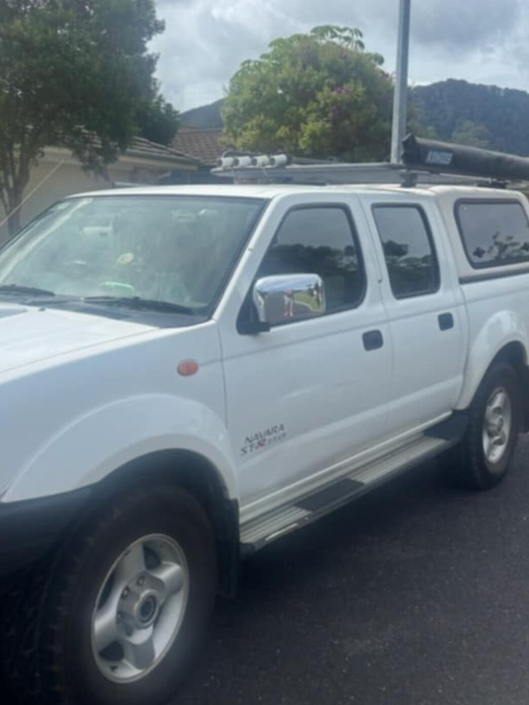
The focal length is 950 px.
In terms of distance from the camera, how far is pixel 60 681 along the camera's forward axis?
116 inches

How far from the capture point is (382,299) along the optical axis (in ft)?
15.8

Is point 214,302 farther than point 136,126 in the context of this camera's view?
No

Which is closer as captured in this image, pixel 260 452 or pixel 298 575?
pixel 260 452

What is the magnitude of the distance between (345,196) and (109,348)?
1.93 meters

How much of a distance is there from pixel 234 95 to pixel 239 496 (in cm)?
2253

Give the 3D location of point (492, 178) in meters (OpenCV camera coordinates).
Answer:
(1.59, -1.22, 6.70)

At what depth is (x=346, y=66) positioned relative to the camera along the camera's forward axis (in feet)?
78.1

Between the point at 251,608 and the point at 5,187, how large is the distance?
33.6 ft

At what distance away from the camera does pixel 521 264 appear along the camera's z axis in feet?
21.3

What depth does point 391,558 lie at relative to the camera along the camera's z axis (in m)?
4.96

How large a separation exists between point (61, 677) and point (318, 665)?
1.22 meters

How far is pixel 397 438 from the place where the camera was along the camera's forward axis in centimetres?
507

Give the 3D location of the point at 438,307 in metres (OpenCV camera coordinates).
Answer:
(0.96, -0.25, 5.33)

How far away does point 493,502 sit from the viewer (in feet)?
19.6

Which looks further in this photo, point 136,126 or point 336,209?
point 136,126

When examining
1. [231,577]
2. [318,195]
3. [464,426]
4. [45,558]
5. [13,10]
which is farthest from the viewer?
[13,10]

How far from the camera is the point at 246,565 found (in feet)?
15.9

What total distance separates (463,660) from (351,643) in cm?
46

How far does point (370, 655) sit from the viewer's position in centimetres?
388

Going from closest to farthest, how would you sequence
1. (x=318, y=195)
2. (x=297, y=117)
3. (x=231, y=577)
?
1. (x=231, y=577)
2. (x=318, y=195)
3. (x=297, y=117)

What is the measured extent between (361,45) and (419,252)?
20588 millimetres

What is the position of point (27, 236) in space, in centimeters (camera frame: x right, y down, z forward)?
(-118, -58, 471)
